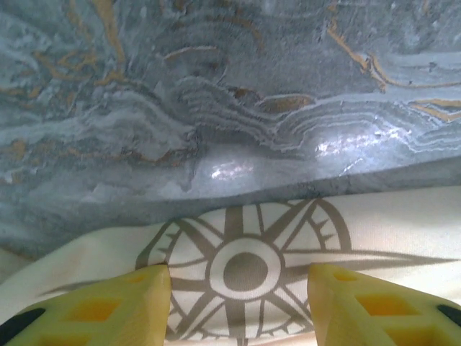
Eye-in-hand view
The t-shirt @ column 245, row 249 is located 1.0 cm from the end effector's fingertips.
